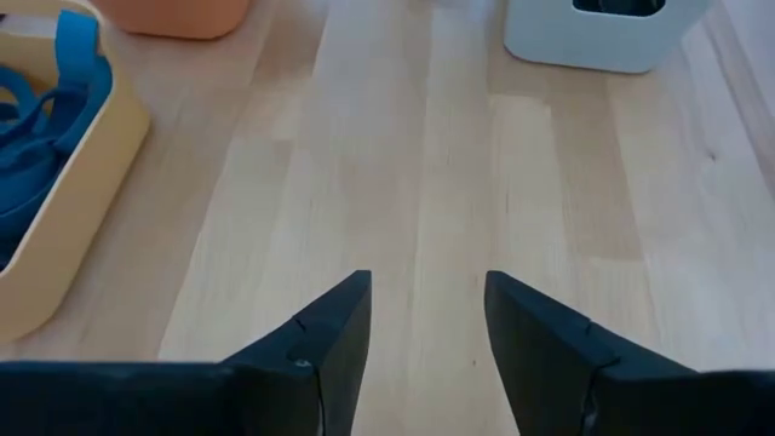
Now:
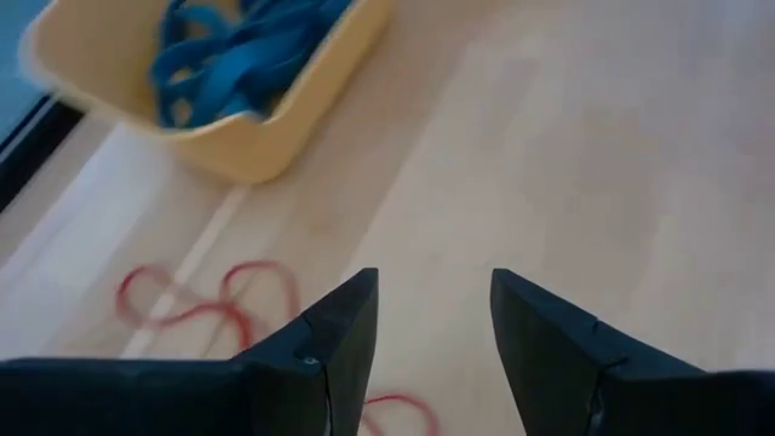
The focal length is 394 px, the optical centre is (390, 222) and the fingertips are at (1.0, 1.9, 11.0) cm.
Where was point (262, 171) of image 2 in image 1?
[26, 322]
